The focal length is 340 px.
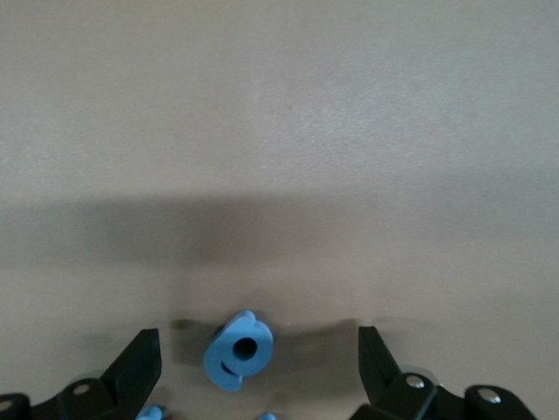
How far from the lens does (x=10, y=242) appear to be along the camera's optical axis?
150 mm

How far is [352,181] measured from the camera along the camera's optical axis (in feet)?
0.48

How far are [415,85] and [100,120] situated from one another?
0.443 feet

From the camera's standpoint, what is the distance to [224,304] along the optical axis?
0.501ft

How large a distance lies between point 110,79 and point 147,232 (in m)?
0.07

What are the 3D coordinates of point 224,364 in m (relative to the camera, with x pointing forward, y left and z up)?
(0.151, 0.025, -0.068)

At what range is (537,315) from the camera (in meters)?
0.15

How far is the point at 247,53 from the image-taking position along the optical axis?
0.14 metres

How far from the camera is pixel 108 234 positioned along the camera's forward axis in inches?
5.90

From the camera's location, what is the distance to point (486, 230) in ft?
0.48

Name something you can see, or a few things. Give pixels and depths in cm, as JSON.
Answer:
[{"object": "blue letter", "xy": [238, 349], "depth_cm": 15.2}]

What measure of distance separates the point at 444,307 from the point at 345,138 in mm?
88

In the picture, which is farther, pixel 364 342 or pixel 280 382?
pixel 280 382

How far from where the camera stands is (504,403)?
0.299 ft

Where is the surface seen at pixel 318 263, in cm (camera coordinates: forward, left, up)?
(15.0, -1.6, -2.3)

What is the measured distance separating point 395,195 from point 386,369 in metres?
0.07
